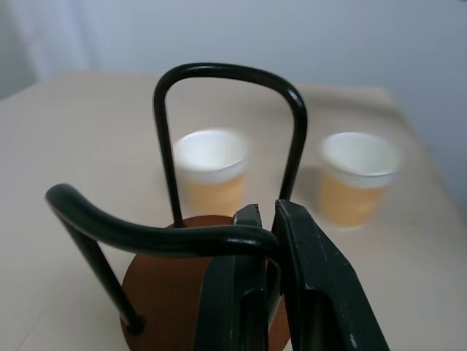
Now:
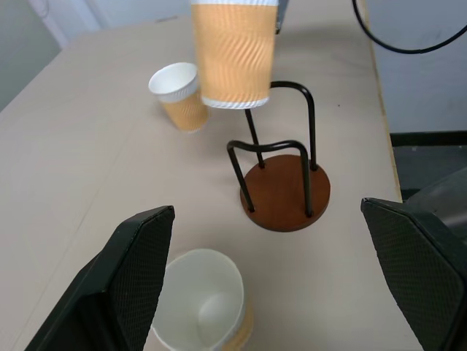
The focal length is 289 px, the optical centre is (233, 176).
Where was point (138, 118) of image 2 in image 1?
[136, 189]
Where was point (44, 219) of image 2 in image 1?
out of view
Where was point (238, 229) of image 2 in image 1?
out of view
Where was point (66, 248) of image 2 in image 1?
out of view
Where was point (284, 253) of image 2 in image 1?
out of view
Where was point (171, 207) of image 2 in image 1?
on the gripper
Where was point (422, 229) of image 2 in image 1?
on the gripper
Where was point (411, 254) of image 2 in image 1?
on the gripper
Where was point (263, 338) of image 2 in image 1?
out of view
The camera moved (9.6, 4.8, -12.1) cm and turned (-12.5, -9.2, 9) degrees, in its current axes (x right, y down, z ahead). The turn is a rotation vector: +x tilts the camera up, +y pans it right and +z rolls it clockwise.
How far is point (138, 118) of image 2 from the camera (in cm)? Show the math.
Match in image 1: (136, 189)
Lens distortion: small
Without the rotation = (136, 189) rotated by (12.5, 9.2, -9) degrees = (183, 137)
Parallax in x = 183 − 138 = 45 px
Pixels from centre = 183 − 233 = -50 px
Depth = (focal length × move right − pixels from centre × move ahead) ÷ parallax = (289 × 9.6 − (-50) × (-12.1)) ÷ 45 = (2774.4 − 605) ÷ 45 = 2169.4 ÷ 45 = 48.2 cm
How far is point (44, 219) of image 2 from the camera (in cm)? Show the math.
Match in image 1: out of view, so can't triangulate
Estimated depth ≈ 39.7 cm
